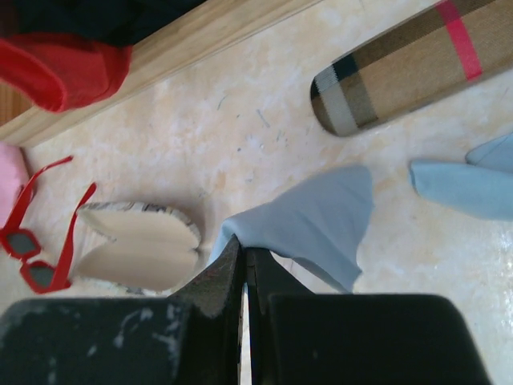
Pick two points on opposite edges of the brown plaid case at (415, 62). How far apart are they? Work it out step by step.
Physical size ≈ 5.9 cm
Opposite edges: (398, 25), (433, 101)
Size in the image = √((433 − 398)² + (101 − 25)²) = 84 px
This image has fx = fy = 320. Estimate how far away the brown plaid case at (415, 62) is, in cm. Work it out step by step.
Distance from the camera = focal length × physical size / size in the image = 320 × 5.9 / 84 = 22.5 cm
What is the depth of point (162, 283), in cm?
29.9
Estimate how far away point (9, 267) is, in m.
0.50
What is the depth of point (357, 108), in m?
0.23
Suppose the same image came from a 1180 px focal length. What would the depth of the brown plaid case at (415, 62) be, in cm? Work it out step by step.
Distance from the camera = focal length × physical size / size in the image = 1180 × 5.9 / 84 = 82.9 cm
